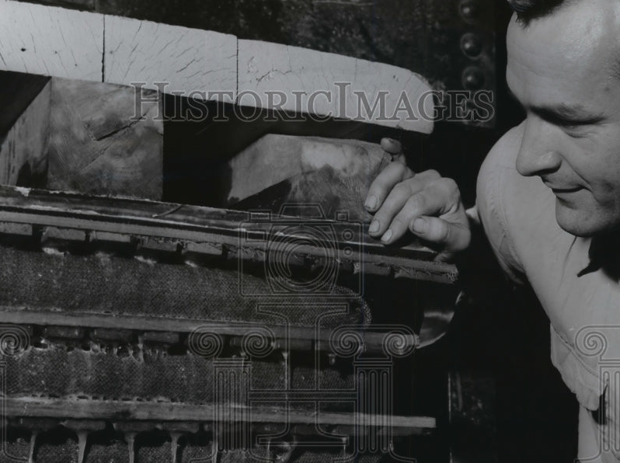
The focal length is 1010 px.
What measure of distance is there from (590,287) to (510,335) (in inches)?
4.7

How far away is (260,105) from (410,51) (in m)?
0.25

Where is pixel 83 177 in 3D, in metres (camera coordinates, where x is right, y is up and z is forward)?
(-0.22, 0.05, 1.00)

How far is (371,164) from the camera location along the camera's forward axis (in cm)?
111

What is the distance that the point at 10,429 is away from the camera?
0.93m

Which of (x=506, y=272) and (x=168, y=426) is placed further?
(x=506, y=272)

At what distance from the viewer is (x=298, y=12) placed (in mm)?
1177

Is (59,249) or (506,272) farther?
(506,272)

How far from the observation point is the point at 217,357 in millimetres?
1008

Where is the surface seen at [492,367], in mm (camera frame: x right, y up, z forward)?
(212, -158, 1181)

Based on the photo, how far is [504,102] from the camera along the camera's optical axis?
47.1 inches

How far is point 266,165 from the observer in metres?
1.09

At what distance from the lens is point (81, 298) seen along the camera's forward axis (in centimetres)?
96

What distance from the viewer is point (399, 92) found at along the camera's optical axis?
114 centimetres

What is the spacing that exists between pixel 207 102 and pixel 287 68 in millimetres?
98

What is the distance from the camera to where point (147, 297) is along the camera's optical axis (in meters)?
0.99

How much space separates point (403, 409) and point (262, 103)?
1.18 ft

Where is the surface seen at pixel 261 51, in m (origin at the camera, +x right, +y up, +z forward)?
(-0.05, 0.19, 1.10)

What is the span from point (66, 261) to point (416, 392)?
41 centimetres

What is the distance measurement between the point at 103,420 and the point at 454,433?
0.41 m
